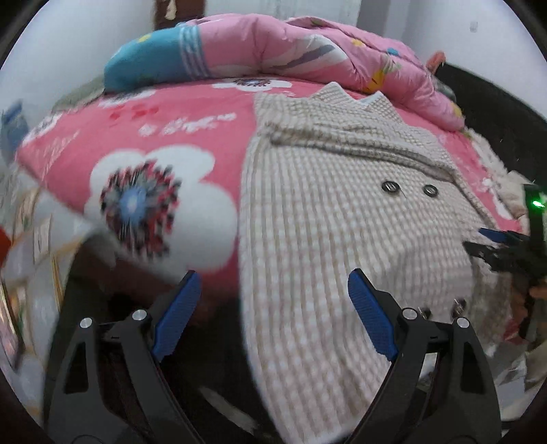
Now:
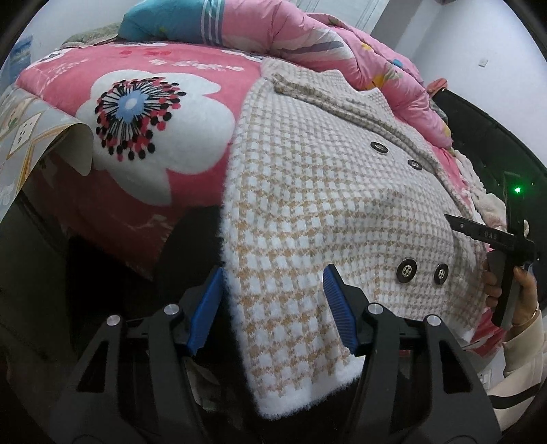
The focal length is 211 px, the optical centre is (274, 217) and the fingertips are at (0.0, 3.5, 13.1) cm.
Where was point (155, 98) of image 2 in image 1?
[152, 195]
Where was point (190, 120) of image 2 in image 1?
[193, 222]
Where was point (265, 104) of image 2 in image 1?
[262, 177]
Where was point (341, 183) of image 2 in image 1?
[350, 262]
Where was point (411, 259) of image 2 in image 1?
[425, 308]
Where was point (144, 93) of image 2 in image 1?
[141, 190]
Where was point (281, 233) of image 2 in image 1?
[295, 335]
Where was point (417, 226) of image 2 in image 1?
[432, 276]
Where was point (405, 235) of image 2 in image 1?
[419, 290]
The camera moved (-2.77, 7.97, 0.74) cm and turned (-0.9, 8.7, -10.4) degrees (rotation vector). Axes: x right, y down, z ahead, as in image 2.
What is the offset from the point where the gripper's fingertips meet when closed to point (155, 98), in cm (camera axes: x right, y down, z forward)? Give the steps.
Match in image 1: (152, 195)
Lens distortion: too large to triangulate
Depth ≈ 18.0 cm
Right of the camera ≈ -13.5 cm
Down from the camera ≈ -13.5 cm
Offset = (right, down, depth) - fingertips = (-13.5, -13.5, 18.0) - (0.0, 3.5, 13.1) = (-13.5, -17.0, 4.9) cm
Would the fingertips close on that exact spot? no
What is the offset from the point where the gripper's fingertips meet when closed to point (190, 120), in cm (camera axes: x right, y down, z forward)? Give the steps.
Match in image 1: (193, 222)
Lens distortion: too large to triangulate
Depth ≈ 18.4 cm
Right of the camera ≈ -8.6 cm
Down from the camera ≈ -9.8 cm
Offset = (right, down, depth) - fingertips = (-8.6, -9.8, 18.4) - (0.0, 3.5, 13.1) = (-8.6, -13.3, 5.3) cm
Would the fingertips close on that exact spot? no
